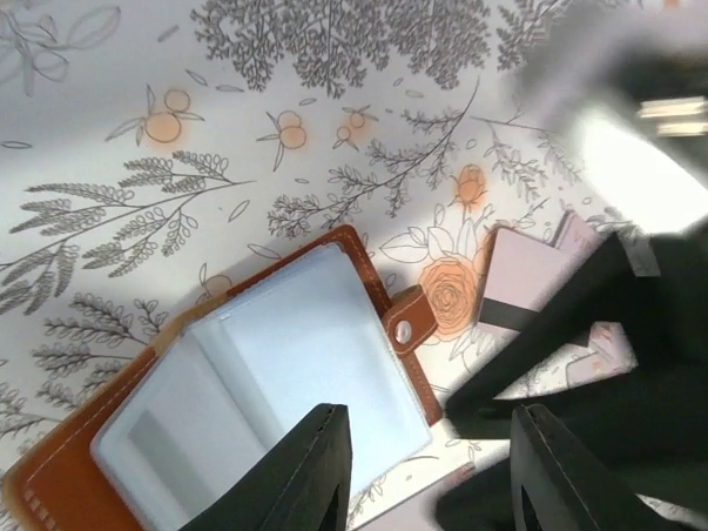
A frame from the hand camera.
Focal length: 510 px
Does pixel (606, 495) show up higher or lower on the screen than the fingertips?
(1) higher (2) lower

(2) lower

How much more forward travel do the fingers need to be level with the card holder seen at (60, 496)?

13 mm

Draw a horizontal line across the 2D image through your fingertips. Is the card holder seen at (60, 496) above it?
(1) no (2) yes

(1) no

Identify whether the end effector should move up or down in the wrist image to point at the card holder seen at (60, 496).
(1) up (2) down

(2) down

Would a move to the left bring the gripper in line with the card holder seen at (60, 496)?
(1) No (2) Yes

(2) Yes

